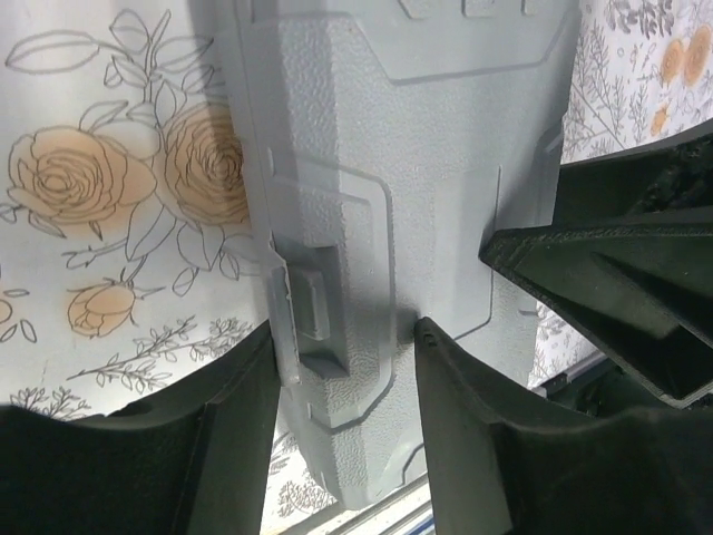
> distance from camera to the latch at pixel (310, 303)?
12.1 centimetres
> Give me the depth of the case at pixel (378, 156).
11.4 centimetres
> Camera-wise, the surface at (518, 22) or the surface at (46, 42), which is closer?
the surface at (46, 42)
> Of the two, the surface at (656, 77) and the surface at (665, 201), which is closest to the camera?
the surface at (665, 201)
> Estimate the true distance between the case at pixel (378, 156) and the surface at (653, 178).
13.5 centimetres
